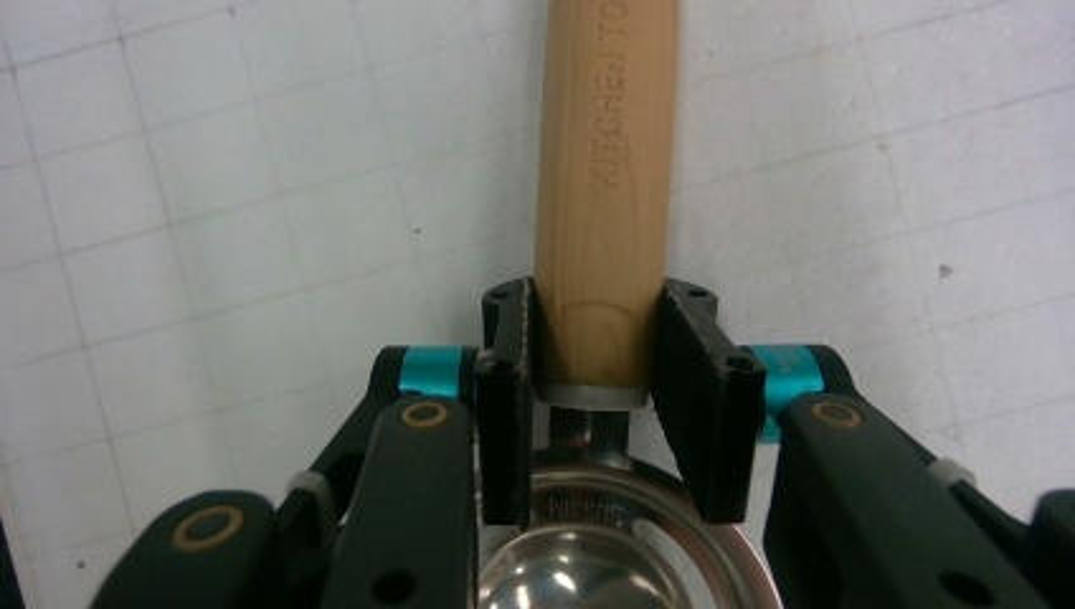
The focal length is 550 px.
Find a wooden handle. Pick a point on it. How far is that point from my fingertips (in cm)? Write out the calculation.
Where the fingertips would meet: at (580, 336), depth ~ 11.2 cm
Wooden handle: at (614, 36), depth ~ 8.5 cm
Forward = object depth - fingertip depth = 8.5 - 11.2 = -2.7 cm
Right of the fingertips ~ 0.3 cm
Down from the fingertips ~ -4.8 cm
Total distance = sqrt(forward**2 + right**2 + down**2) = sqrt((-2.7)**2 + 0.3**2 + (-4.8)**2) = 5.5 cm
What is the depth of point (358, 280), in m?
0.110
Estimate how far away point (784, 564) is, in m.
0.067
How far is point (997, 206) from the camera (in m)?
0.106
